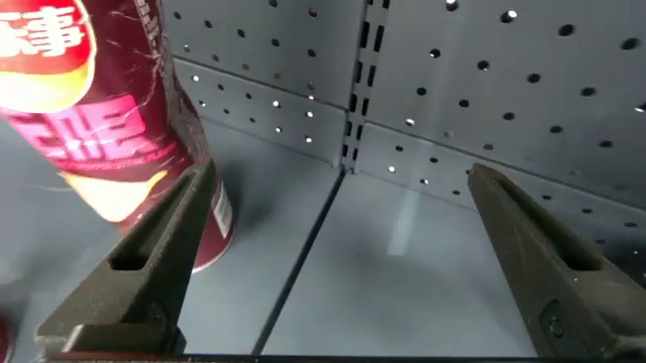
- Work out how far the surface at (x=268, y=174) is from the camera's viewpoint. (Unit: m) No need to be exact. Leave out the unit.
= 0.27
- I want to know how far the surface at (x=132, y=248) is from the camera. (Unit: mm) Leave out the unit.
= 80
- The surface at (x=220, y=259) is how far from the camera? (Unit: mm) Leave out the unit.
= 237
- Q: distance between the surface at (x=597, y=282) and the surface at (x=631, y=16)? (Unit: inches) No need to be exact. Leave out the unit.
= 5
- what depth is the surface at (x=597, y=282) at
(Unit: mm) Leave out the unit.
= 71
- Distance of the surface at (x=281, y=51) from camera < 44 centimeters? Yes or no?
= yes
